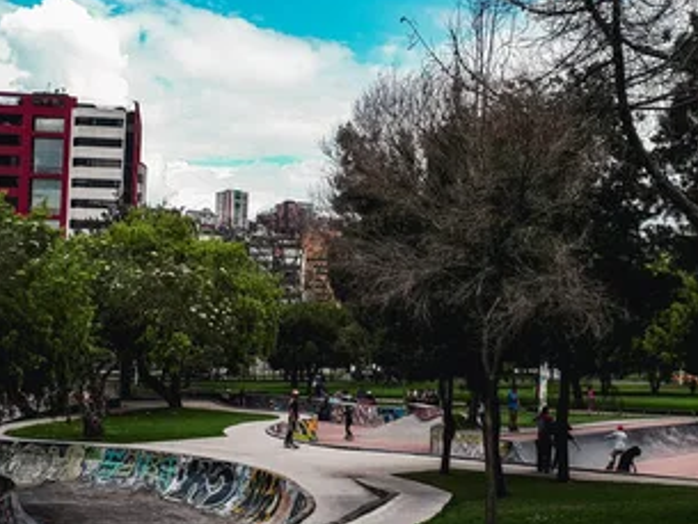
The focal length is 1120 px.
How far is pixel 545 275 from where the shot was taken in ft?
54.8

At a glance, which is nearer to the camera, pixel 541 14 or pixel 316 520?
pixel 541 14

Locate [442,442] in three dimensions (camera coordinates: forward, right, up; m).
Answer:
(31.13, 2.60, -4.93)

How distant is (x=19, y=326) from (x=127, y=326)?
22427mm

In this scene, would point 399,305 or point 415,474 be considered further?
point 415,474

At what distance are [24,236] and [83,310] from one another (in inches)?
94.3

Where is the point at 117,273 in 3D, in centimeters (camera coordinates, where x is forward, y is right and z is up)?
(4949, -978, -42)

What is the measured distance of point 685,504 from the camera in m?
18.5

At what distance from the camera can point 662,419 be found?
4703cm

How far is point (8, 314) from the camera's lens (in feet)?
85.8

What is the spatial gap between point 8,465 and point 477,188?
24550 mm

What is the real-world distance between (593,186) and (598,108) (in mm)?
5291

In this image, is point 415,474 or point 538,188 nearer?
point 538,188

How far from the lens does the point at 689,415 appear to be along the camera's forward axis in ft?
167

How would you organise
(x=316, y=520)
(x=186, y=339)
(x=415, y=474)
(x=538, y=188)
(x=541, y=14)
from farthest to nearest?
(x=186, y=339), (x=415, y=474), (x=316, y=520), (x=538, y=188), (x=541, y=14)

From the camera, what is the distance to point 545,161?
58.2 ft

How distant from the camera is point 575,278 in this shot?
17.0 m

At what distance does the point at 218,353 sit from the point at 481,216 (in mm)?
40749

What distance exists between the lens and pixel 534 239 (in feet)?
58.6

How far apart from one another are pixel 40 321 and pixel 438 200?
11120 mm

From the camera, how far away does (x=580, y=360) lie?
82.1 feet

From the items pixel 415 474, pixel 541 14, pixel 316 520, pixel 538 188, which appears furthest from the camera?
pixel 415 474

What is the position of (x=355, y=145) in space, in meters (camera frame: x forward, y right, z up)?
(25.54, 0.16, 2.66)
